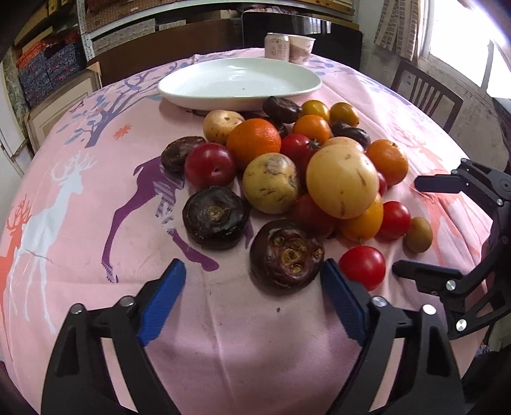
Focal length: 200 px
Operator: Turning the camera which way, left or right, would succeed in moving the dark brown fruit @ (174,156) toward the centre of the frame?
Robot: left
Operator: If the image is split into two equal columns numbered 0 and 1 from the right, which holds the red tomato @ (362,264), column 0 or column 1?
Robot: column 0
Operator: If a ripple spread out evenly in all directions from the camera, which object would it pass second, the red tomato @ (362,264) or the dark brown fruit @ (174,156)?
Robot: the dark brown fruit
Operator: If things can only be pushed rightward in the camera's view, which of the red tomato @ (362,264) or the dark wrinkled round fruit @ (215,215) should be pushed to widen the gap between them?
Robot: the red tomato
